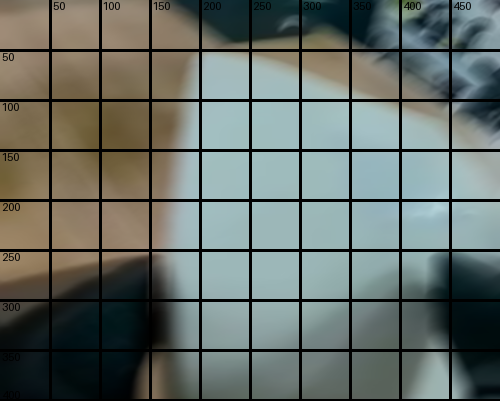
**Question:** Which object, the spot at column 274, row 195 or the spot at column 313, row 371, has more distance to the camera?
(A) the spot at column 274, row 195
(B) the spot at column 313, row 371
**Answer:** A

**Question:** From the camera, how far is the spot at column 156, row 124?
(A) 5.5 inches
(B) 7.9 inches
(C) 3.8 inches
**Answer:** B

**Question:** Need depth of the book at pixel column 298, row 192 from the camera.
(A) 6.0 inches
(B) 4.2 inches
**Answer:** B

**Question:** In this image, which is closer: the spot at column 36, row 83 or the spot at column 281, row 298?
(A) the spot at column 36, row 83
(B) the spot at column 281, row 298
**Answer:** B

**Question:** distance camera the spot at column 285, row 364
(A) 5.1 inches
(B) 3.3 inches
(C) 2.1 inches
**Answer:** B

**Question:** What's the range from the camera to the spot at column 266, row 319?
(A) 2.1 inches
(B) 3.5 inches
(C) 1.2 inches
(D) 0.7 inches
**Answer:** B

